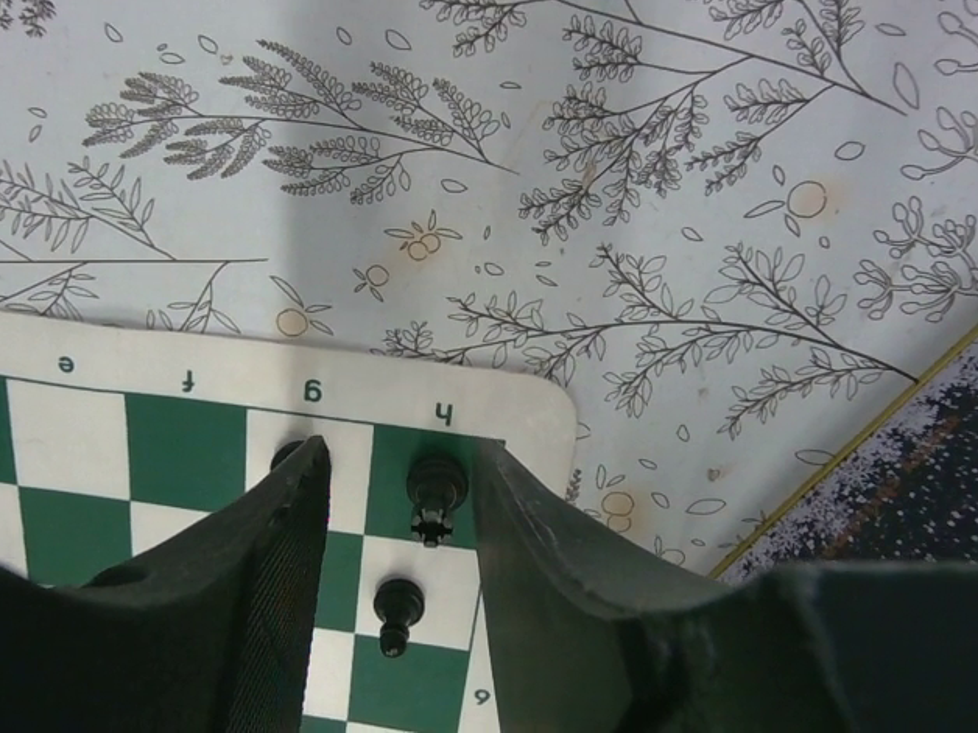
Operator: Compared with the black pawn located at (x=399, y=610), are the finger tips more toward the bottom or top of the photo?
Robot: top
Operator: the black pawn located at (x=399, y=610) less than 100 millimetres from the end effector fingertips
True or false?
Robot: true
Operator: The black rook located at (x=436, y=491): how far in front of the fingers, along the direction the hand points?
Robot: 10 millimetres
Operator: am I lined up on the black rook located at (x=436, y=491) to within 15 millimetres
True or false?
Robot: false
